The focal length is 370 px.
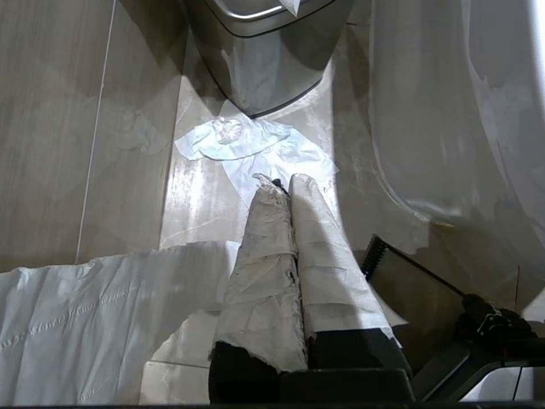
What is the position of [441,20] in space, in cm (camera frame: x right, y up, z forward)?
(17.1, 18.6, 38.8)

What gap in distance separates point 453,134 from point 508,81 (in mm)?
160

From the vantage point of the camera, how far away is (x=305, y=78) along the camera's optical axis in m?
0.55

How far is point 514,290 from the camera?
0.64 metres

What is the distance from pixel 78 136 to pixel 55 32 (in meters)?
0.08

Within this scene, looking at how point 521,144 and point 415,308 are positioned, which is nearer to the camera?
point 521,144

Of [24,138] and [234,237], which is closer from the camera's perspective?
[24,138]

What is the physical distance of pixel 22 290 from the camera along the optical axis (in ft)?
0.37

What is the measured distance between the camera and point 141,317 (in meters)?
0.24

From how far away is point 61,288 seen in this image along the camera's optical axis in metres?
0.14

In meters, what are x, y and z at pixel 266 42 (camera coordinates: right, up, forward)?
(-0.007, 0.163, 0.377)

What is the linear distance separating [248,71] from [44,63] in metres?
0.23

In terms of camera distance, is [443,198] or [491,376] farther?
[443,198]

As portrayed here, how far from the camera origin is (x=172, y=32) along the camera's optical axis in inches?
21.64

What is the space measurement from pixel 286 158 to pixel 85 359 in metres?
0.48

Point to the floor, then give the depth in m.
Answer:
(1, 141), 0.228 m

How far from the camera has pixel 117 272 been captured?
18.5cm

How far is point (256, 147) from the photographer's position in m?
0.61
